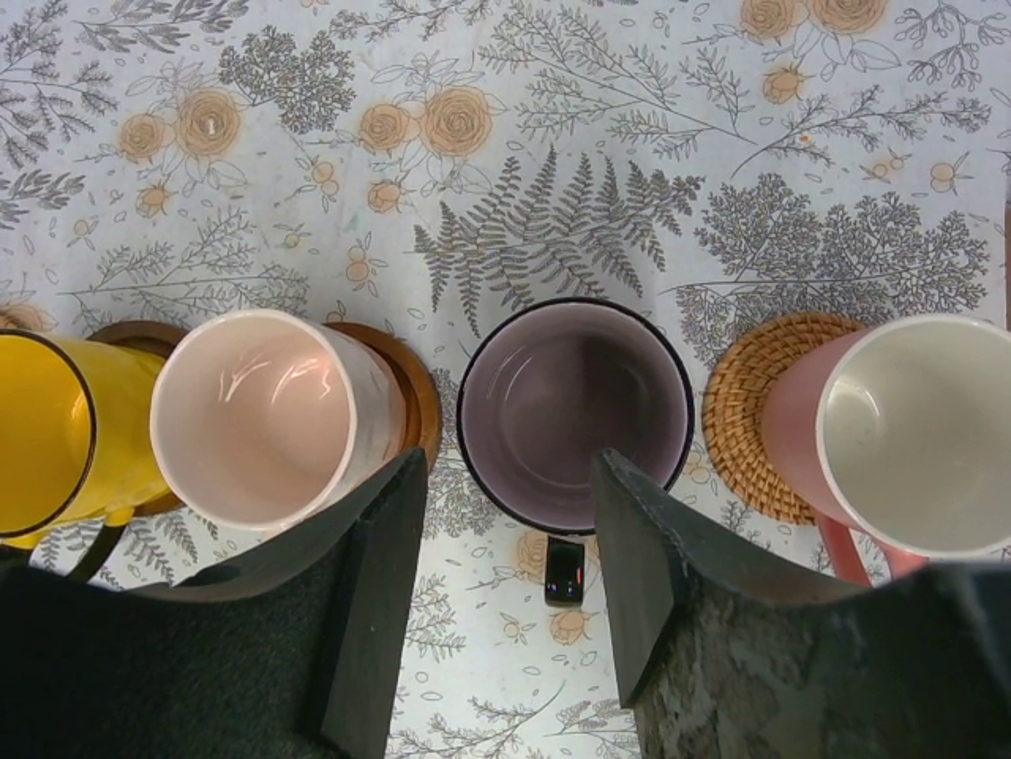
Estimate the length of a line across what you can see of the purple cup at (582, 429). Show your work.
Physical size ≈ 8.8 cm
Opposite edges: (483, 491), (684, 367)
Size in the image = sqrt((684 - 483)^2 + (491 - 367)^2) = 236 px
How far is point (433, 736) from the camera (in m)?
0.327
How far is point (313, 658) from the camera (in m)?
0.070
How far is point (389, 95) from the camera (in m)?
0.344
